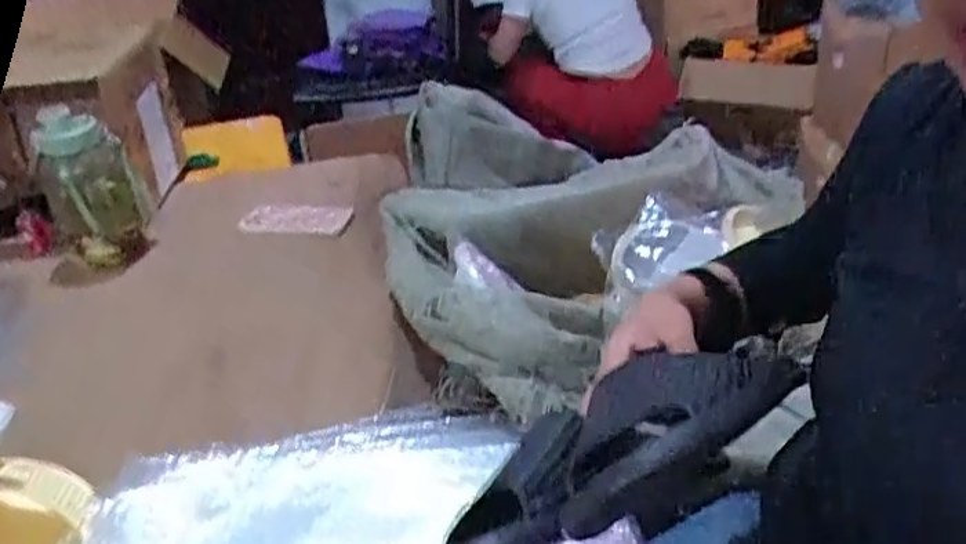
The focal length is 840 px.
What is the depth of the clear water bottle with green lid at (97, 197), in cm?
113.0
